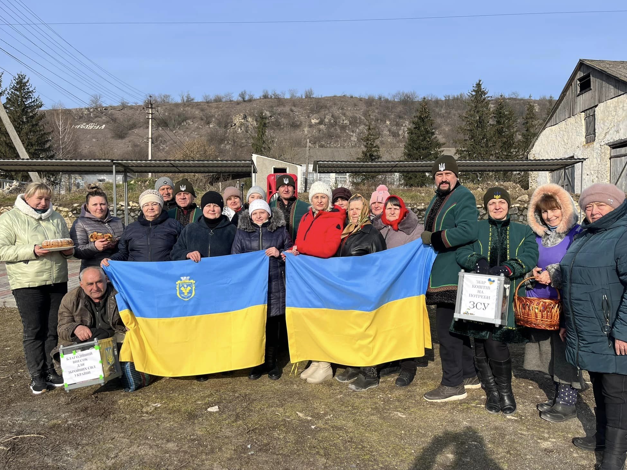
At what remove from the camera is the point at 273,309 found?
4.70 m

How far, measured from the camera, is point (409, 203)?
20884 millimetres

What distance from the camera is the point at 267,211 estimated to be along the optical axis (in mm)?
4751

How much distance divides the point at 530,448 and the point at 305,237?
2.64 metres

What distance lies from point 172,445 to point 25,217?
262cm

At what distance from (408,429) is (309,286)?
1648 mm

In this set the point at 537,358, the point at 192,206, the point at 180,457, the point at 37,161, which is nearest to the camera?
the point at 180,457

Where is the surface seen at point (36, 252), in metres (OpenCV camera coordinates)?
(-2.54, 0.16, 4.24)

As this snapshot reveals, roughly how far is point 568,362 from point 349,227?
2.23m

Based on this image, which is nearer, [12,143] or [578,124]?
[578,124]

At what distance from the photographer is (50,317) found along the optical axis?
4.52 metres

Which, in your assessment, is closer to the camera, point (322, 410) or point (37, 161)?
point (322, 410)

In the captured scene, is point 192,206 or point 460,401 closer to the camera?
point 460,401

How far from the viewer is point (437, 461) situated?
3.13 m

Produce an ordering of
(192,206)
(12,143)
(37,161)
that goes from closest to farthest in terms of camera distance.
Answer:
(192,206) → (37,161) → (12,143)

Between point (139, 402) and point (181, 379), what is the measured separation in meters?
0.64

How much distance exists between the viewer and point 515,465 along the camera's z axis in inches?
121

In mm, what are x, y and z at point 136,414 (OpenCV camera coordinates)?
(-1516, 1537, 3925)

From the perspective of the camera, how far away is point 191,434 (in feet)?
11.6

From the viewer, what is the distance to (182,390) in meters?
4.49

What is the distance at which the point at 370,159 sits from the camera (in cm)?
3791

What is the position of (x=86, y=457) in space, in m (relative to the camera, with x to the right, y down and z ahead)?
(-1.59, 1.57, 3.23)

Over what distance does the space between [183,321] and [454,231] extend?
2.73 m
